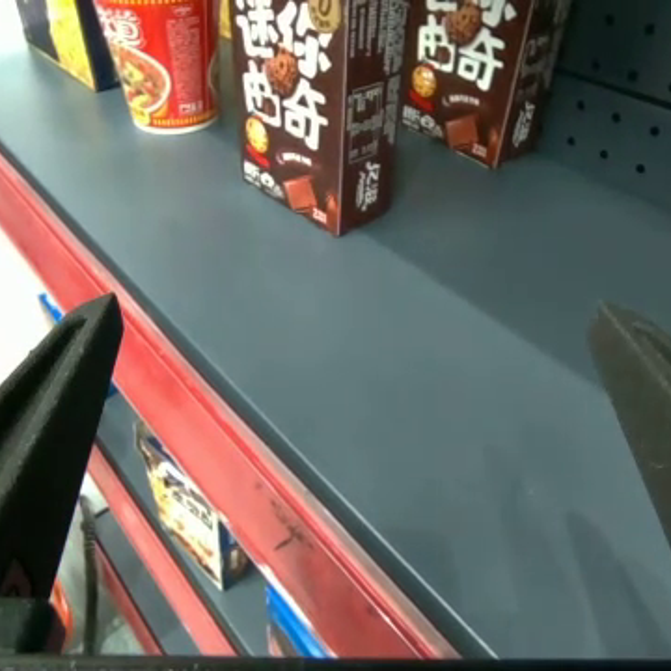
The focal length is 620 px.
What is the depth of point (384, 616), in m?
0.205
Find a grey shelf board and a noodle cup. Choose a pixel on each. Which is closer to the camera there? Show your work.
Grey shelf board: pixel (383, 342), depth ≈ 28.8 cm
Noodle cup: pixel (159, 30), depth ≈ 38.4 cm
Compare the depths: 28.8 < 38.4
Answer: grey shelf board
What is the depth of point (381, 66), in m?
0.297
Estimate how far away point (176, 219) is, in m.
0.361
